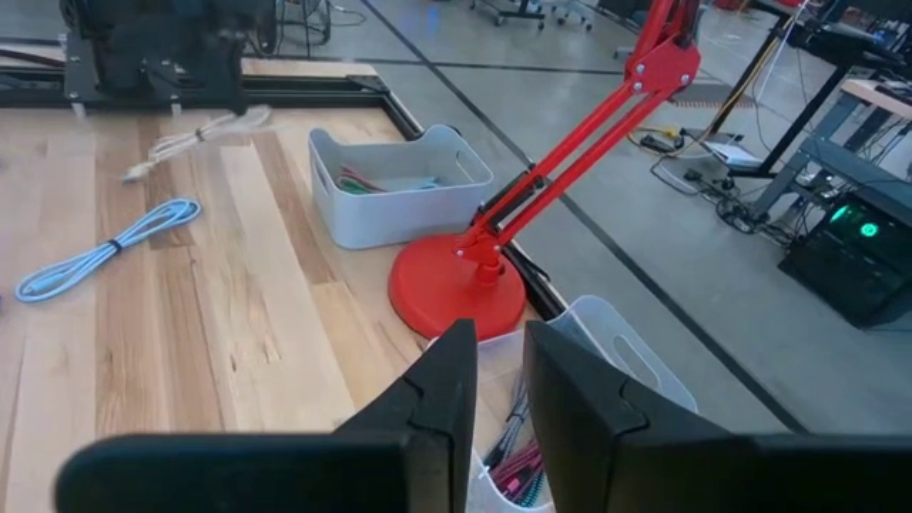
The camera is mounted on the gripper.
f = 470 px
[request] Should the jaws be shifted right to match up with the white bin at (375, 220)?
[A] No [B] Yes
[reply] [A] No
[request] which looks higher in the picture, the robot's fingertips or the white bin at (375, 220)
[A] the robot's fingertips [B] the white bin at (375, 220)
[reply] [B] the white bin at (375, 220)
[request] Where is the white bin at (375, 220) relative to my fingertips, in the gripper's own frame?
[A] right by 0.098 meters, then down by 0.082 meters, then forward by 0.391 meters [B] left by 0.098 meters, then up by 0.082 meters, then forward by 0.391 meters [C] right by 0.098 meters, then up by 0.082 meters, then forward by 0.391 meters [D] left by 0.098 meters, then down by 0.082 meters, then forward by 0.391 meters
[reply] [D] left by 0.098 meters, then down by 0.082 meters, then forward by 0.391 meters
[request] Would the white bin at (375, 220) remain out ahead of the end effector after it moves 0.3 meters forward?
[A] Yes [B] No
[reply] [A] Yes
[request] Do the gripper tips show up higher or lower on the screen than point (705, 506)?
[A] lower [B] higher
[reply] [B] higher
